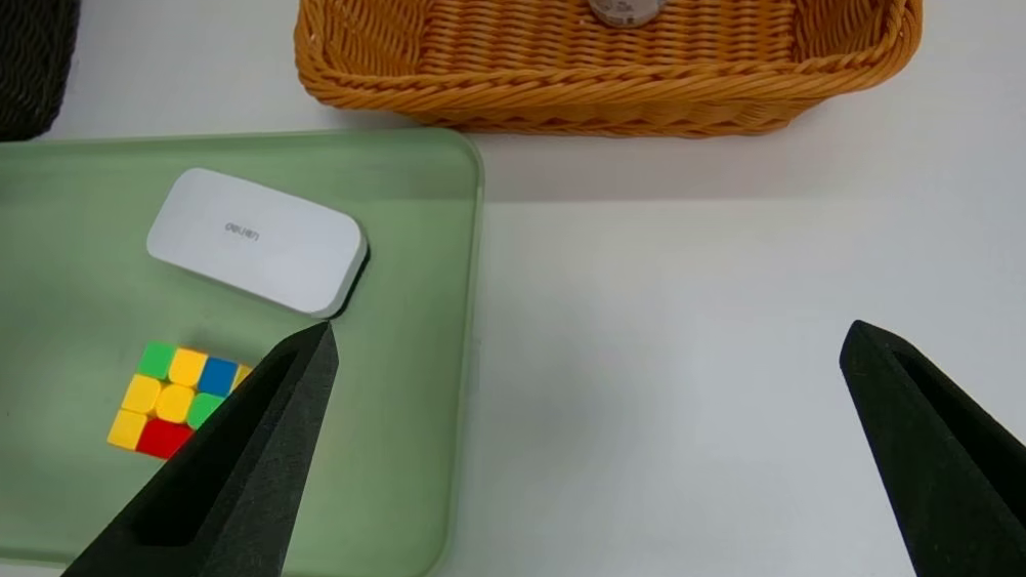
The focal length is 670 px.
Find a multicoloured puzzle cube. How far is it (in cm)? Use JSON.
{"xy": [184, 381], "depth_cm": 32.8}
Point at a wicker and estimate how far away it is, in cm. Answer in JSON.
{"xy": [668, 92], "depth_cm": 29.8}
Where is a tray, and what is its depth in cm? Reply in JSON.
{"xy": [39, 294], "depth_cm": 42.3}
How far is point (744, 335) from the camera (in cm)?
35.1
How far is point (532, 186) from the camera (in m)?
0.393
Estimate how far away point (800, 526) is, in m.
0.323
